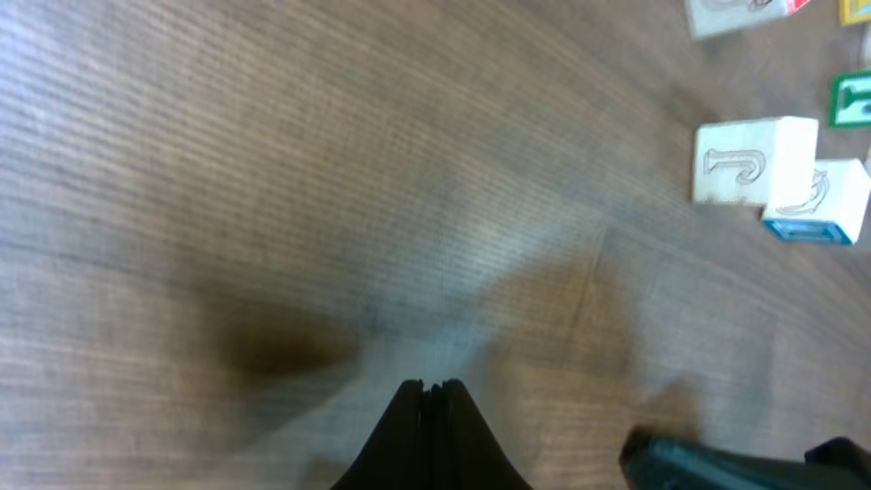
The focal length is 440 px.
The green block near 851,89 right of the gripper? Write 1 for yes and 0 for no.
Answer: 1
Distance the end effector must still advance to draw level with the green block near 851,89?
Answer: 184 millimetres
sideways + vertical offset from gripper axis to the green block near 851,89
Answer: 228 millimetres to the right, 44 millimetres up
